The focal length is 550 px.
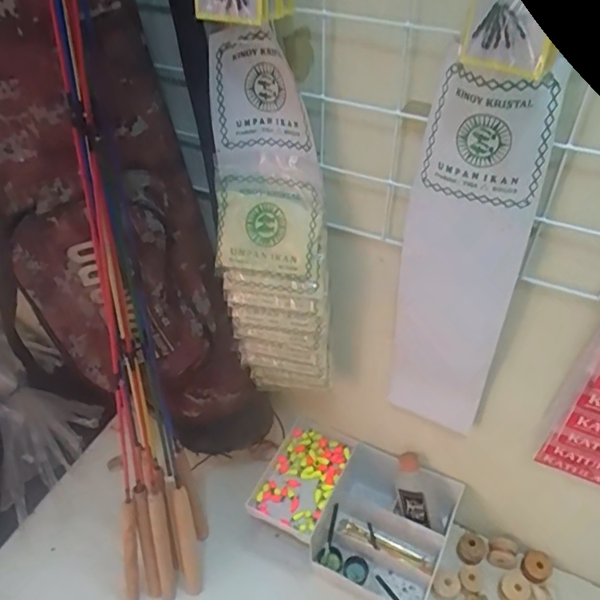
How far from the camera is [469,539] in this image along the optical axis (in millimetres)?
695

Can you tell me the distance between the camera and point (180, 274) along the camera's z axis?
503mm

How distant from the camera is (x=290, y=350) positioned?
0.561 metres

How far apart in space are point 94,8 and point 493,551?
71.6cm

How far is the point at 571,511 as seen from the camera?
2.021 feet

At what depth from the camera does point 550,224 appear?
397 mm

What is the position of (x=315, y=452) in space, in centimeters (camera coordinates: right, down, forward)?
(2.0, 20.1, 71.8)

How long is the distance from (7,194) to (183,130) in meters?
0.172

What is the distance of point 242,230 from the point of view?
0.481 meters

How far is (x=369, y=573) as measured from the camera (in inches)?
26.61

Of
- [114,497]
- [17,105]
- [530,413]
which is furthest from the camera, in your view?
[114,497]

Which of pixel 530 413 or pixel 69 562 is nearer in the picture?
pixel 530 413

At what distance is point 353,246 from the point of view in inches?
19.76

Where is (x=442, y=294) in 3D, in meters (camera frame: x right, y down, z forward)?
(0.122, -0.004, 0.468)

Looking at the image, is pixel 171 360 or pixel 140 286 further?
pixel 171 360

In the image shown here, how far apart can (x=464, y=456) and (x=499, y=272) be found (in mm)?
285

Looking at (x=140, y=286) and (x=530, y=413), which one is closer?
(x=140, y=286)

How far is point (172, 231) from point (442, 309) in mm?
246

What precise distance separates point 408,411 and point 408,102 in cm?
36.1

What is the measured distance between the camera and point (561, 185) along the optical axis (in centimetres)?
38.5

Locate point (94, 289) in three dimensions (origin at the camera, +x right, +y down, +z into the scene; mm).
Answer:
(-184, -10, 487)

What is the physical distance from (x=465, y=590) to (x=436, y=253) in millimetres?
447

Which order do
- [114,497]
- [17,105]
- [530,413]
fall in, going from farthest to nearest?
[114,497], [530,413], [17,105]
